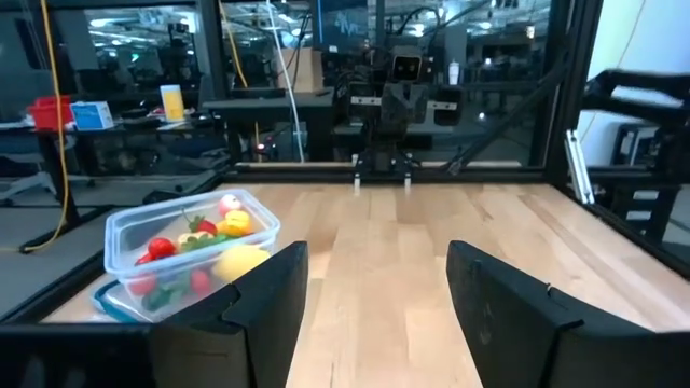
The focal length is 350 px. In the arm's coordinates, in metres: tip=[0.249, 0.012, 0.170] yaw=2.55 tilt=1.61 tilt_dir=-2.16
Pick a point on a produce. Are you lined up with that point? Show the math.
Produce: pixel (240, 259)
Where the gripper would land, going straight down: below the picture
Gap right in the picture ≈ -0.125 m
Gap up in the picture ≈ 0.228 m
Picture right, in the arm's axes = (cos(yaw), sin(yaw)) = (cos(2.55), sin(2.55)) = (-0.830, 0.558)
Picture up, in the arm's axes = (-sin(yaw), cos(yaw)) = (-0.558, -0.830)
Move = gap right * picture right + gap up * picture up = -0.125 * (-0.830, 0.558) + 0.228 * (-0.558, -0.830) = (-0.023, -0.259) m
Goal = tip + move = (0.249, 0.012) + (-0.023, -0.259) = (0.226, -0.247) m
Length of the move = sqrt((-0.023)^2 + (-0.259)^2) = 0.260 m
Lined up (within 0.02 m)? 0.260 >= 0.02, so no
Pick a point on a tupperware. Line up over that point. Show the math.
Tupperware: pixel (140, 224)
Where the gripper would land, going straight down: below the picture
Gap right in the picture ≈ -0.273 m
Gap up in the picture ≈ 0.304 m
Picture right, in the arm's axes = (cos(yaw), sin(yaw)) = (cos(2.55), sin(2.55)) = (-0.830, 0.558)
Picture up, in the arm's axes = (-sin(yaw), cos(yaw)) = (-0.558, -0.830)
Move = gap right * picture right + gap up * picture up = -0.273 * (-0.830, 0.558) + 0.304 * (-0.558, -0.830) = (0.057, -0.405) m
Goal = tip + move = (0.249, 0.012) + (0.057, -0.405) = (0.306, -0.393) m
Length of the move = sqrt(0.057^2 + (-0.405)^2) = 0.409 m
Lined up to begin with (within 0.02 m)? 0.409 >= 0.02, so no
